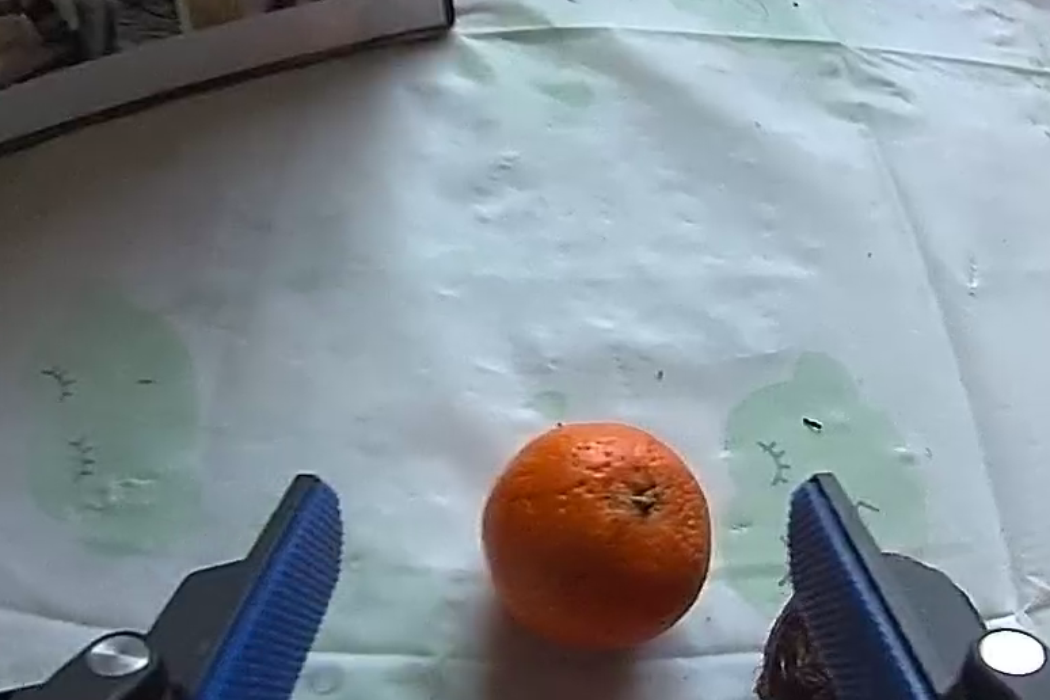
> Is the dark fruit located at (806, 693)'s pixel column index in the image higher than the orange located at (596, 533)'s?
yes
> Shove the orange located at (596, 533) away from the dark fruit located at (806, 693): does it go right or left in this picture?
left
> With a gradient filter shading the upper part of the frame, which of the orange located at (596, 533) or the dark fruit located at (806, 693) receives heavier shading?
the orange
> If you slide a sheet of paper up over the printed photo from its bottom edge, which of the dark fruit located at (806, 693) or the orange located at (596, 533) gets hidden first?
the dark fruit
